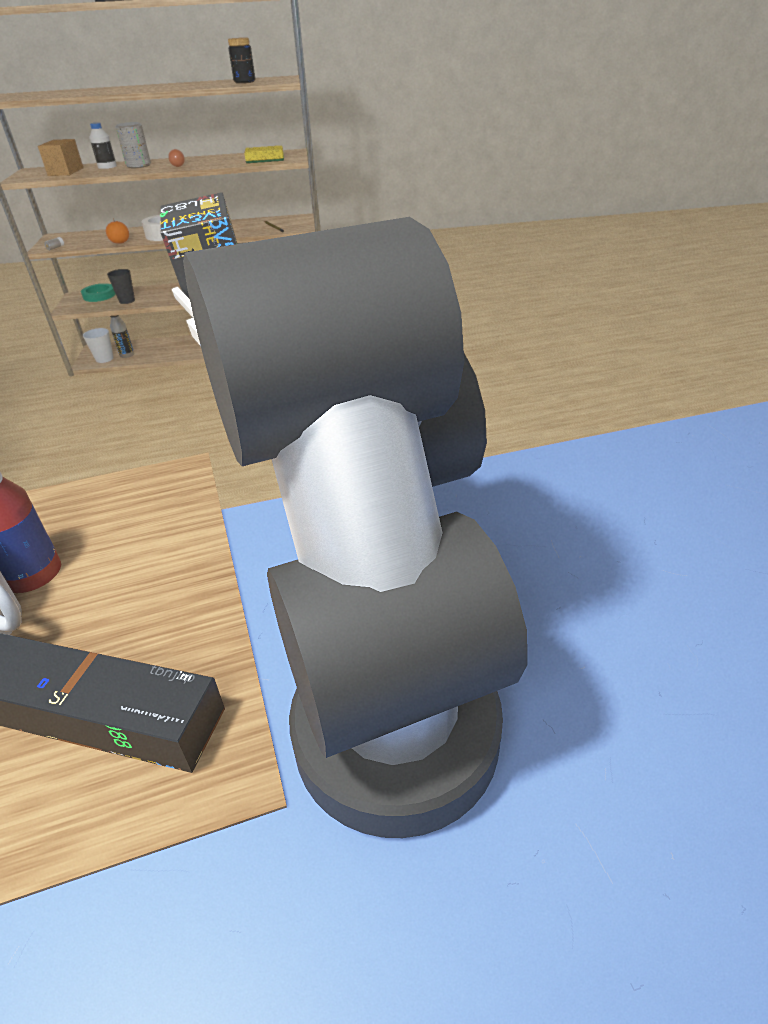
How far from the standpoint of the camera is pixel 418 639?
0.300 meters

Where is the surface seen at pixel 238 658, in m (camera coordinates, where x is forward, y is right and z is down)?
(0.468, -0.107, 0.108)

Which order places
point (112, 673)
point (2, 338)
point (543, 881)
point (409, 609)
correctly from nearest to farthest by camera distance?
1. point (409, 609)
2. point (543, 881)
3. point (112, 673)
4. point (2, 338)

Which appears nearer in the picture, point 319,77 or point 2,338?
point 2,338

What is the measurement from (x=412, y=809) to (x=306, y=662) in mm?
123

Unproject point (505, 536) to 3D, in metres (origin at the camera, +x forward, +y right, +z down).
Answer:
(0.562, 0.107, 0.022)

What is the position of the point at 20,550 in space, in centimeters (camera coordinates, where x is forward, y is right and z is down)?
(50.6, -28.9, 3.1)

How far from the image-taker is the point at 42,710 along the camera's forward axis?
15.66 inches

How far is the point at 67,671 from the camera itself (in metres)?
0.419

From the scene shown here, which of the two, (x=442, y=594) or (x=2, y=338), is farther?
(x=2, y=338)

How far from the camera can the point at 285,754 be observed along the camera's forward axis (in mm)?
410

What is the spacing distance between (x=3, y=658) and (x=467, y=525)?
0.328 meters

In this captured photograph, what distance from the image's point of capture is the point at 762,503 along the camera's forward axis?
582 mm

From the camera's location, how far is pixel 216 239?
23.08 inches

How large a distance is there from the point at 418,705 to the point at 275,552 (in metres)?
0.279

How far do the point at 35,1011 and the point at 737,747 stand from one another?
1.359 feet

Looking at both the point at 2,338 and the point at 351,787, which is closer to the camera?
the point at 351,787

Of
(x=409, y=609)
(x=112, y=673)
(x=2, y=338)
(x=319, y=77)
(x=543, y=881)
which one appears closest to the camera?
(x=409, y=609)

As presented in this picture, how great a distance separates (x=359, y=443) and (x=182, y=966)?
0.279 metres

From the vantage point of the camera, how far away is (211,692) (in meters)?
0.411

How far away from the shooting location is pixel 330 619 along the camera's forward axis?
0.295 m

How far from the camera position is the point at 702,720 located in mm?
417

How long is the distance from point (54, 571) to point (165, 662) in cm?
15.2
